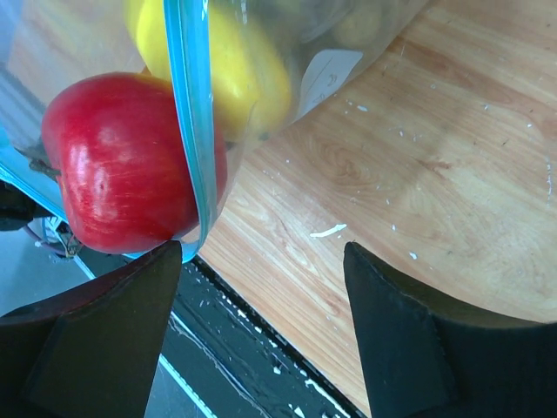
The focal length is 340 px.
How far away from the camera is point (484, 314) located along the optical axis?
0.245 ft

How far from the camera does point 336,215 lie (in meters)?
0.29

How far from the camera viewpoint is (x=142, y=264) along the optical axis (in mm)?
115

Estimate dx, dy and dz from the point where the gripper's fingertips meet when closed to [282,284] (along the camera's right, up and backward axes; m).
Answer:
(0.012, -0.053, -0.169)

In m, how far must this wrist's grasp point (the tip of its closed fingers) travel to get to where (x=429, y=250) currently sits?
0.17

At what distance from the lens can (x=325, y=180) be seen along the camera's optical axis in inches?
11.57

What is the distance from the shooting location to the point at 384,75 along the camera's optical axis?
0.877 ft

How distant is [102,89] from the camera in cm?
13.1

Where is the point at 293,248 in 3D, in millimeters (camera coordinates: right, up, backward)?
(16, -38, -311)

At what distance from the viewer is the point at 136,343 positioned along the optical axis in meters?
0.10

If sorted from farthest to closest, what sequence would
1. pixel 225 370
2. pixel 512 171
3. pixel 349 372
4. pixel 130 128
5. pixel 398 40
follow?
pixel 225 370, pixel 349 372, pixel 398 40, pixel 512 171, pixel 130 128

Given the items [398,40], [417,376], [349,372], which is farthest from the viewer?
[349,372]

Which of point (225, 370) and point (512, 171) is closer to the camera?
point (512, 171)

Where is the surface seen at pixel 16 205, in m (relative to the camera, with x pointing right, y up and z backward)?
(-0.263, 0.002, -0.339)

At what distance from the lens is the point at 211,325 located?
0.36 m

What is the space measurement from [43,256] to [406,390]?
551 mm

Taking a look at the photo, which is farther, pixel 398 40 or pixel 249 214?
pixel 249 214

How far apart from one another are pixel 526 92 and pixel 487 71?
0.095 feet

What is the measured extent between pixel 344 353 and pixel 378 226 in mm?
116

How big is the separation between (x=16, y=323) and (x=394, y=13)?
283 mm

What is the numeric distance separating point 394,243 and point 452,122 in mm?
101

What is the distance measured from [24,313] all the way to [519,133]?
28.1cm

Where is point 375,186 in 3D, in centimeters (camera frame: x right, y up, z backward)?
(8.1, 1.6, -27.5)

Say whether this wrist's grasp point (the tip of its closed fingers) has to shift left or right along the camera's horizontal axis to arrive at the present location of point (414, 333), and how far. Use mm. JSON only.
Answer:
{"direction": "right", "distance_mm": 38}

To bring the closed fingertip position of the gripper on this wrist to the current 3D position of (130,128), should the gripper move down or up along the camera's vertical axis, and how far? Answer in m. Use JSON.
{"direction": "up", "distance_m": 0.049}

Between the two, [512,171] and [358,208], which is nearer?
[512,171]

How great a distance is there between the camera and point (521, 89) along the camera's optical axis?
0.23 metres
